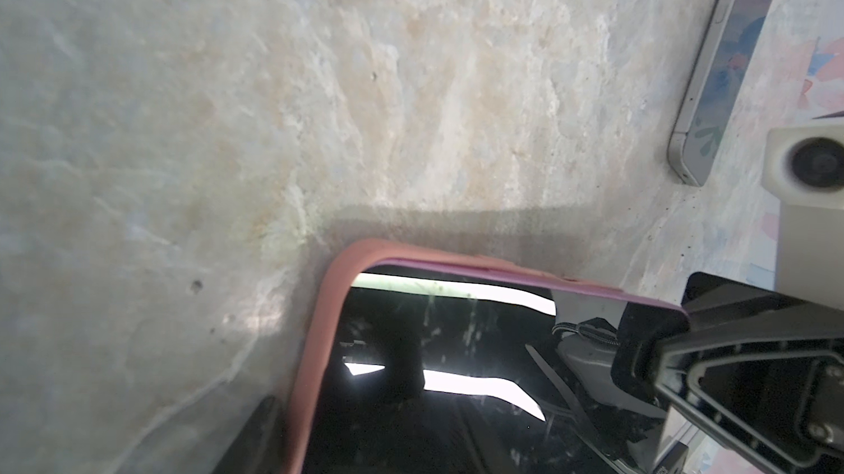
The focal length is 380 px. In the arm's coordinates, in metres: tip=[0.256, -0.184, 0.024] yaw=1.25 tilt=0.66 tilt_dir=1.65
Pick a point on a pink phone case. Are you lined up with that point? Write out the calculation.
Pink phone case: at (367, 254)
Spot straight below the gripper: (356, 410)
Offset right in the image ≈ 0.007 m
Offset up in the image ≈ 0.037 m
Image right, in the arm's axes = (cos(yaw), sin(yaw)) = (cos(1.25), sin(1.25)) = (0.315, 0.949)
Image up, in the arm's axes = (-sin(yaw), cos(yaw)) = (-0.949, 0.315)
Move = offset right × image right + offset up × image up = 0.007 × (0.315, 0.949) + 0.037 × (-0.949, 0.315) = (-0.033, 0.018) m
Goal = tip + move = (0.256, -0.184) + (-0.033, 0.018) = (0.223, -0.166) m
Distance to move = √((-0.033)² + 0.018²) = 0.038 m
Lined up (within 0.02 m)? 0.038 ≥ 0.02, so no
